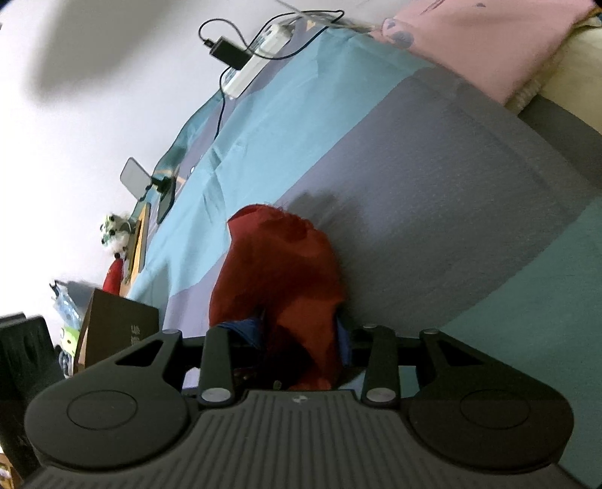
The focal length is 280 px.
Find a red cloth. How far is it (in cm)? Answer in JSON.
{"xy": [278, 278], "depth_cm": 13.0}
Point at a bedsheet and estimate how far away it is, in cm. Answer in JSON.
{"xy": [432, 210], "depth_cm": 14.3}
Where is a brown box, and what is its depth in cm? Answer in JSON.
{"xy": [116, 323], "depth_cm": 31.5}
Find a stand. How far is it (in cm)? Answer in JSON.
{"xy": [139, 178], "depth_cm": 50.2}
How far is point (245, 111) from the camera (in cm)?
36.7
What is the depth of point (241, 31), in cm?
42.7
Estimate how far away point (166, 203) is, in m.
0.53
